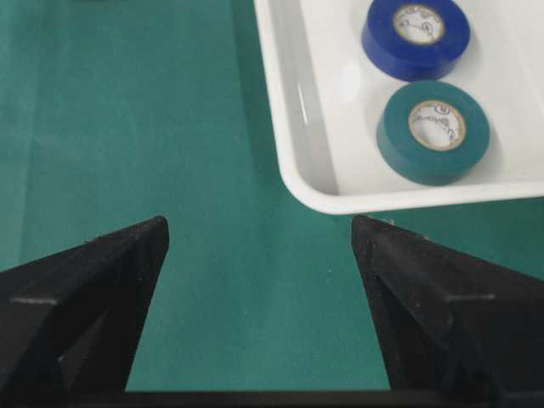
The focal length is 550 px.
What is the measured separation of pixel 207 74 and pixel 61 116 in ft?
0.329

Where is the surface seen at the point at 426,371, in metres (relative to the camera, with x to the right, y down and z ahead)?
(0.033, 0.034, 0.116)

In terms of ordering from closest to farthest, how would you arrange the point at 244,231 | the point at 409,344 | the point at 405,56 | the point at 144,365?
the point at 409,344 < the point at 144,365 < the point at 244,231 < the point at 405,56

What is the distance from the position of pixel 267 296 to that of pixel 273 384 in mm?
49

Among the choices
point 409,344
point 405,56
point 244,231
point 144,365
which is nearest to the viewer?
point 409,344

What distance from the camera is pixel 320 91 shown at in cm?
38.2

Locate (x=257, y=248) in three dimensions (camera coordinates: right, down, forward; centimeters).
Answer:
(-0.6, 2.2, 33.1)

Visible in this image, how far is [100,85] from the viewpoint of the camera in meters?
0.370

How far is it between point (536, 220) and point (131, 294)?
304 mm

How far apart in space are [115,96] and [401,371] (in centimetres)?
30.2

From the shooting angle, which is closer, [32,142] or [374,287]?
[374,287]

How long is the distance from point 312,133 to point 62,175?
16.1 centimetres

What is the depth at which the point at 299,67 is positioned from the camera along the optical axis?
388 mm

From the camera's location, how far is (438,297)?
94 mm

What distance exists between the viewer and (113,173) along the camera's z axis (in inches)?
13.53

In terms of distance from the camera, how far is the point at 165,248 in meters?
0.154

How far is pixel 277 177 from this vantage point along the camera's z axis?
1.154ft

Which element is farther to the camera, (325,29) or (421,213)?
(325,29)

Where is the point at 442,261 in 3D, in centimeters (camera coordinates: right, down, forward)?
(3.4, 1.0, 10.9)

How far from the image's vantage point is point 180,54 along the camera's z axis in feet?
1.263

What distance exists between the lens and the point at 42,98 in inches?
14.25

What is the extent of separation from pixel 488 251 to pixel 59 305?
0.305 meters

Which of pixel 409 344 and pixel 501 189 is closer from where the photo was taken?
pixel 409 344
